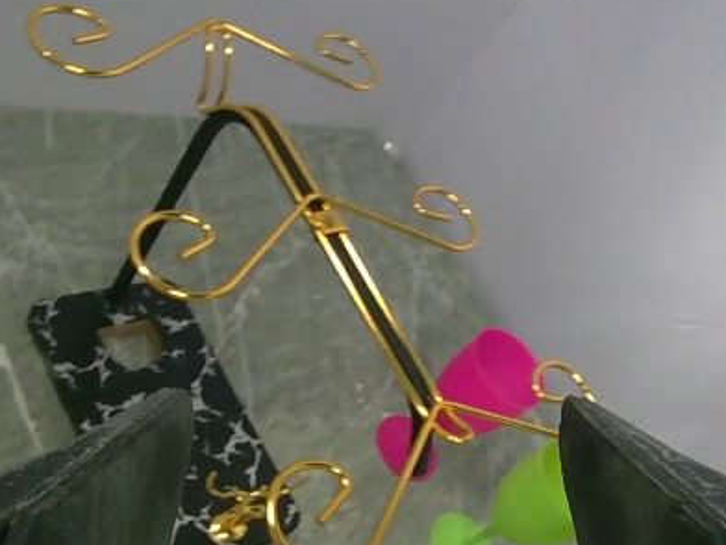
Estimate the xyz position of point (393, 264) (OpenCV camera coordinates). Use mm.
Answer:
(39, -10, 924)

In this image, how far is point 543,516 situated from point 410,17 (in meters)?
0.611

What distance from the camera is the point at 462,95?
3.380ft

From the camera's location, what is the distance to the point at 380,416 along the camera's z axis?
0.752 metres

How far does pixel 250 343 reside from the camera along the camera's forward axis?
72.1 cm

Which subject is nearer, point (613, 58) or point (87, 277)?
point (87, 277)

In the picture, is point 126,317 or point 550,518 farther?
point 126,317

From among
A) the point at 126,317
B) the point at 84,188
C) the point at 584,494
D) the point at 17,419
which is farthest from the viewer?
the point at 84,188

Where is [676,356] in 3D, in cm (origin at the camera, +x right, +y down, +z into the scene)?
(36.8, 9.9, 83.4)

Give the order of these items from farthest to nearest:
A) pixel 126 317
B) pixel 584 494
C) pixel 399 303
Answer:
pixel 399 303 → pixel 126 317 → pixel 584 494

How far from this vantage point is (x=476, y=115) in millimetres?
1014

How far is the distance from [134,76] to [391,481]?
50.5 centimetres

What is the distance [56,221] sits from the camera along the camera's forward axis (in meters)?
0.688

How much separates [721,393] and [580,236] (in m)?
0.251

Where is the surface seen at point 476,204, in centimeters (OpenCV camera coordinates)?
(16.0, -9.4, 102.4)

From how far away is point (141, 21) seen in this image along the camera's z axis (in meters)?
0.738

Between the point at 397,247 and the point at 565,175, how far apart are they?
23.3 cm

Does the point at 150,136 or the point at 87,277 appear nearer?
the point at 87,277

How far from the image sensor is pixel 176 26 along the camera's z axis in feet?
2.507

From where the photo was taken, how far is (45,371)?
23.13 inches

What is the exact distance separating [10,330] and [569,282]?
64.8 cm

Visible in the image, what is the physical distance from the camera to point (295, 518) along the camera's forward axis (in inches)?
23.85

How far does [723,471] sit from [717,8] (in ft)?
1.676
